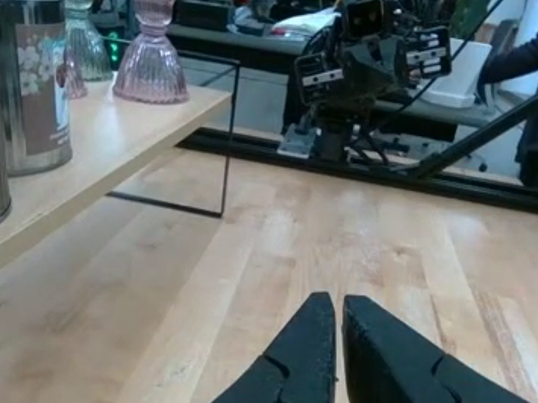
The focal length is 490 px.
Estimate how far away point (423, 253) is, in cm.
58.1
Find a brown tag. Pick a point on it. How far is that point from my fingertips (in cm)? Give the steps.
Where the fingertips would meet: pixel (334, 309), depth ≈ 11.0 cm
Brown tag: pixel (40, 38), depth ≈ 24.1 cm
Ahead = object depth - fingertip depth = 24.1 - 11.0 = 13.1 cm
Right of the fingertips ≈ -13.3 cm
Down from the fingertips ≈ -11.0 cm
Straight-line distance = √(ahead² + right² + down²) = √(13.1² + (-13.3)² + (-11.0)²) = 21.7 cm
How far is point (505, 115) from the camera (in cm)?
71.5
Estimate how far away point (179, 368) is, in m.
0.35
